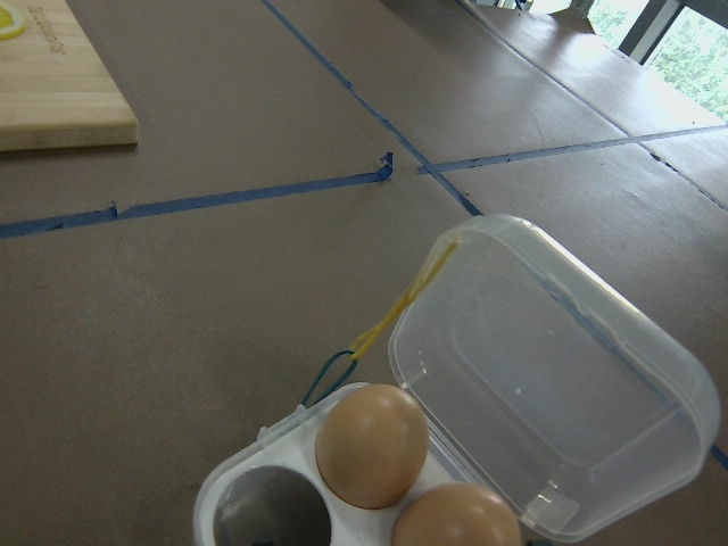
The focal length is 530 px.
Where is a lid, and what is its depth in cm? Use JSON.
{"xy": [570, 406], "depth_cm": 21.7}
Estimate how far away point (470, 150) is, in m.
0.519
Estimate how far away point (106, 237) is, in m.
0.291
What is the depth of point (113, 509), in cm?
20.0
